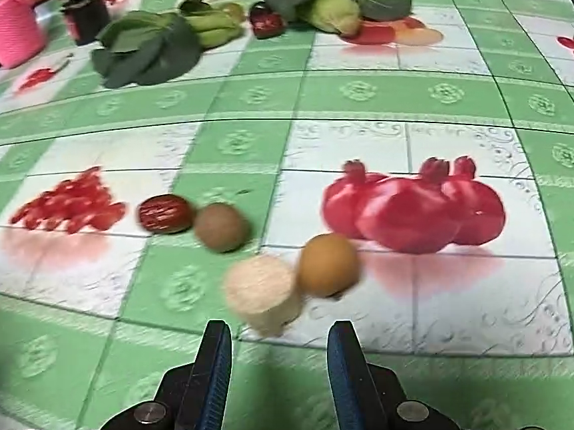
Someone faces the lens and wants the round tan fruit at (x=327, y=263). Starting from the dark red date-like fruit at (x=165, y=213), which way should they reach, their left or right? left
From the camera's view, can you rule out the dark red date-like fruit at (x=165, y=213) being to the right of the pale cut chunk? yes
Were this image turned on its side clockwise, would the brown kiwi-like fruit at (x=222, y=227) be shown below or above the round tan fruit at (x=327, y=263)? above
